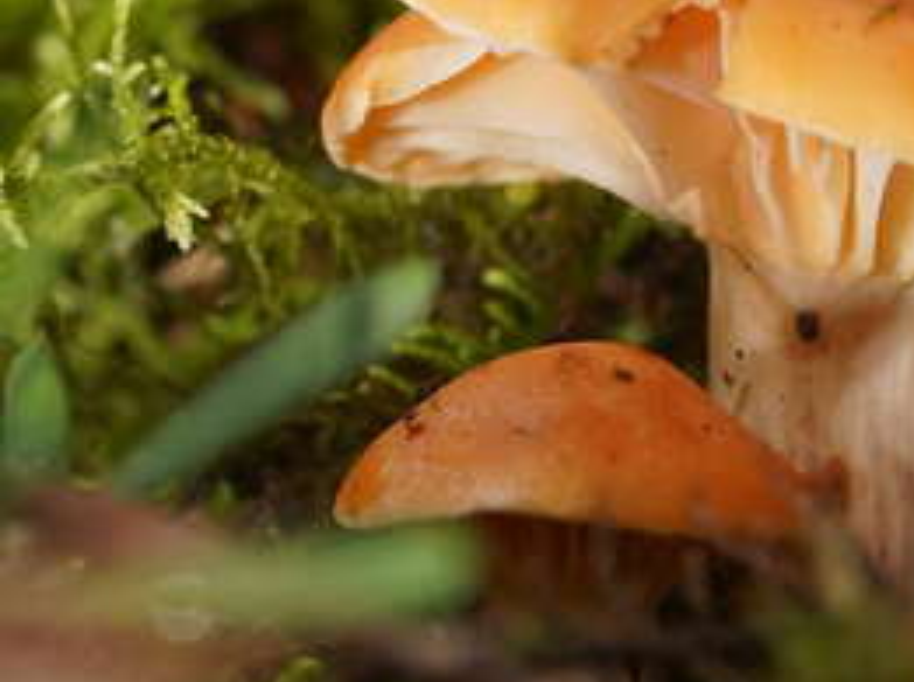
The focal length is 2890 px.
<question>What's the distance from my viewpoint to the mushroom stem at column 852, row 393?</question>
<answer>About 14.5cm from the camera.</answer>
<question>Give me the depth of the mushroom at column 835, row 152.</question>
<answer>Looks like 13.6cm.</answer>
